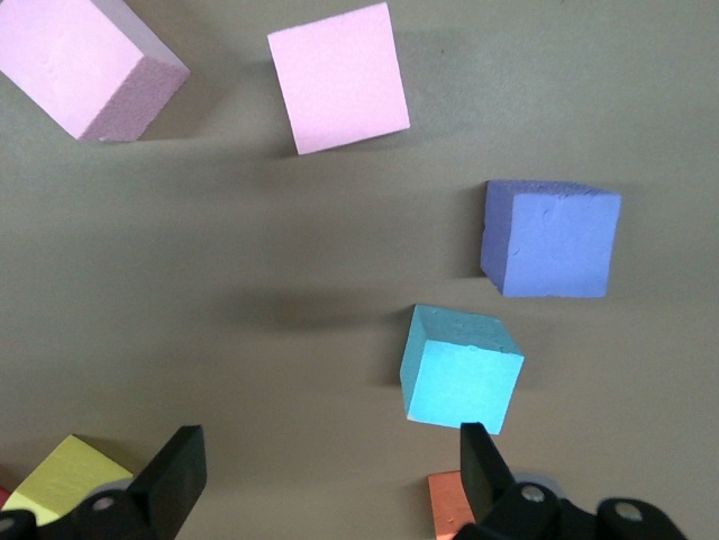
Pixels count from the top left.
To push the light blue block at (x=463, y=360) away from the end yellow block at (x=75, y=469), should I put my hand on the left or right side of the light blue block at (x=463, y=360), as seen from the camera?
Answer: left
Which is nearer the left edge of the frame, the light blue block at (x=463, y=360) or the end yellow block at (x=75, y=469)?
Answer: the end yellow block
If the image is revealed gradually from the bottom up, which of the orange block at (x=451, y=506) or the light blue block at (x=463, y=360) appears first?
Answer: the orange block
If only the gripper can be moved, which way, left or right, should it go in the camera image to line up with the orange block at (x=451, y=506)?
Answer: right
